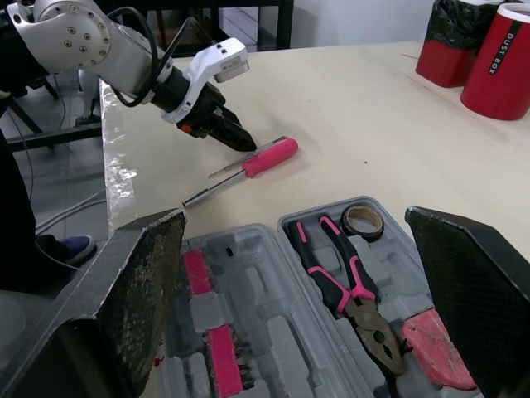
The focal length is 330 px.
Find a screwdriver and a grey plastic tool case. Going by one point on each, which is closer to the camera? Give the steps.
Screwdriver: pixel (284, 149), depth ≈ 40.1 cm
Grey plastic tool case: pixel (306, 352), depth ≈ 23.5 cm
Compare the depths: 23.5 < 40.1
Answer: grey plastic tool case
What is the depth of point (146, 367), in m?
0.069
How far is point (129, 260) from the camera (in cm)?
6.3
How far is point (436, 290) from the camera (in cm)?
8.5
